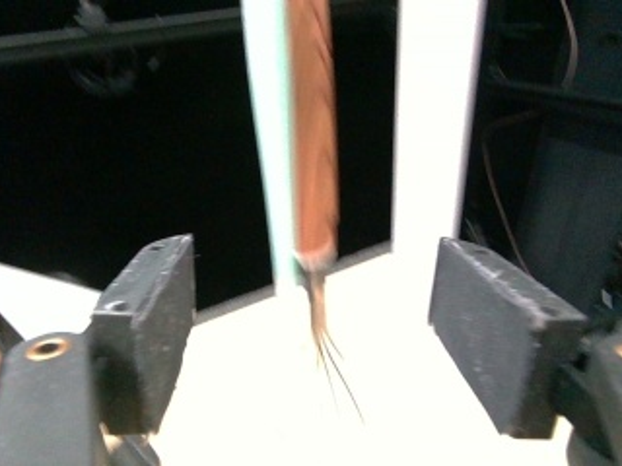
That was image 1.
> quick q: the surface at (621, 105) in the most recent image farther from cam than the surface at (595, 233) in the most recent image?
No.
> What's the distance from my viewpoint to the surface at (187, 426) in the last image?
Estimated at 0.43 m.
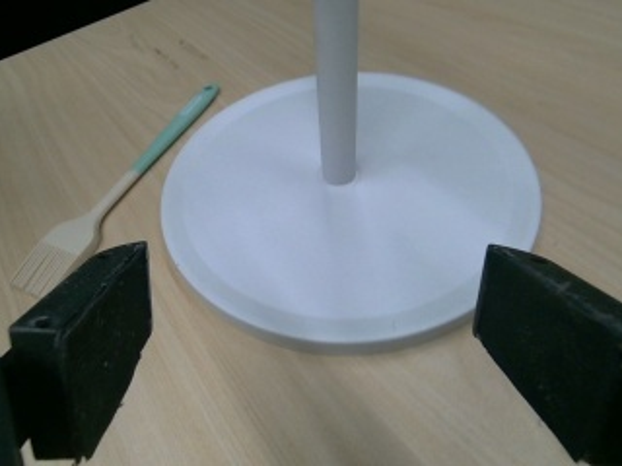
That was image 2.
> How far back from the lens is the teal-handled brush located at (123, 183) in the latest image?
Maybe 0.26 m.
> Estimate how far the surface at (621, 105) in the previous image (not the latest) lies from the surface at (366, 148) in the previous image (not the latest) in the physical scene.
About 0.61 m, straight-line.
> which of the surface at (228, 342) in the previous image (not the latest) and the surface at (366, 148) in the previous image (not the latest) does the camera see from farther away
The more distant is the surface at (366, 148) in the previous image (not the latest).
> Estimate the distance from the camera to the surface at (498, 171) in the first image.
Maybe 1.41 m.
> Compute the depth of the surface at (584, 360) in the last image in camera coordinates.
I'd estimate 0.07 m.
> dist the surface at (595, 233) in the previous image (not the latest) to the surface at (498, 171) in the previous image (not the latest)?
Just about 0.32 m.
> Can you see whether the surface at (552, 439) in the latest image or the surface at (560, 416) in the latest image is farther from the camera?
Farther: the surface at (552, 439) in the latest image
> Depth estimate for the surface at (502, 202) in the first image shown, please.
The camera is 1.44 m from the surface at (502, 202) in the first image shown.
